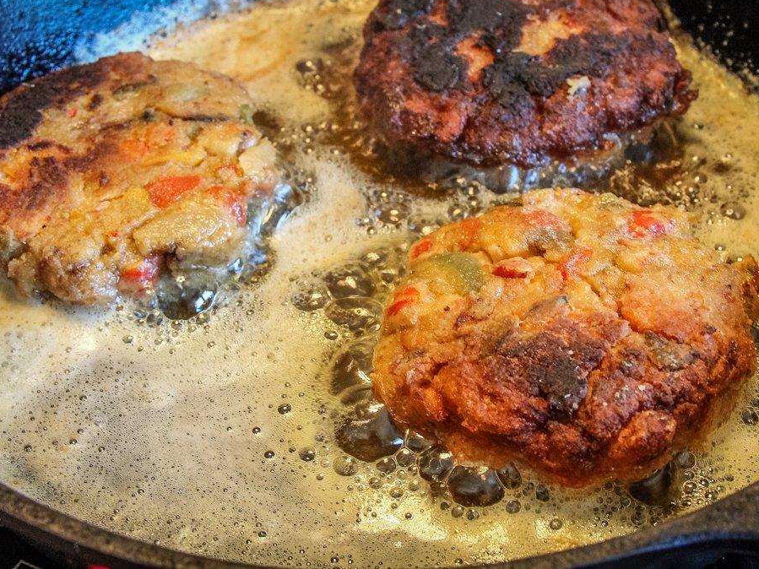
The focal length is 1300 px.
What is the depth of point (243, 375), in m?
0.303
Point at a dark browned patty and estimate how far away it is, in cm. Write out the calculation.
Location: (569, 335)
Edge pixels: (377, 347), (757, 317)
Span in pixels = √((757 - 377)² + (347 - 317)²) = 381 px
Actual span ≈ 8.2 cm
Distance from the camera = focal length · actual span / span in pixels = 1300 · 8.2 / 381 = 28.0 cm
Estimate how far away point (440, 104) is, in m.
0.333
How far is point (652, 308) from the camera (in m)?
0.280
